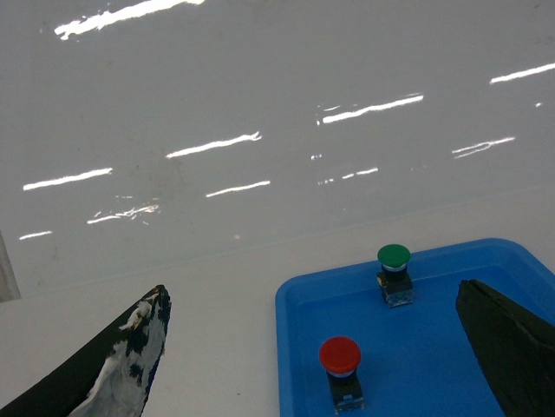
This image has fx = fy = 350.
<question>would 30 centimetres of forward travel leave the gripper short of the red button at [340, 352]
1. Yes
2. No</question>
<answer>2.</answer>
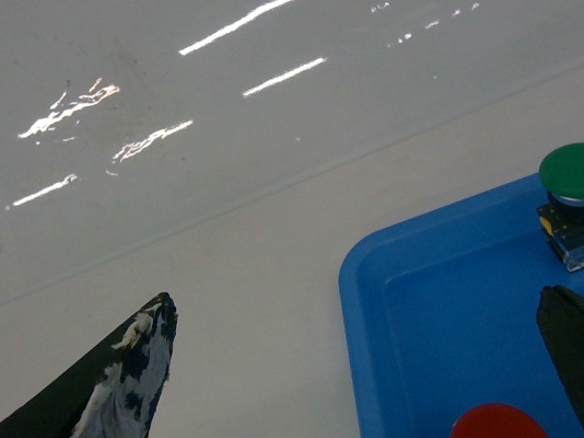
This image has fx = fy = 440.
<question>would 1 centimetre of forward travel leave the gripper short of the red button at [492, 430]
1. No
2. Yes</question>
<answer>2.</answer>
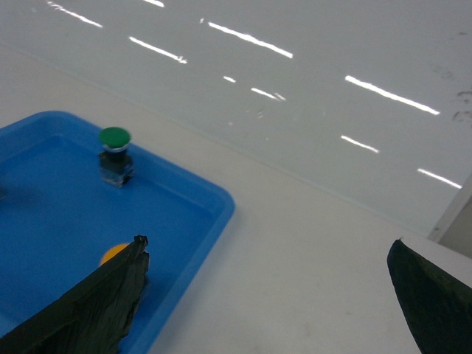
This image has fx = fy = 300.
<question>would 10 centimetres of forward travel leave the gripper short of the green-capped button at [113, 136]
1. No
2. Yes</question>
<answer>2.</answer>
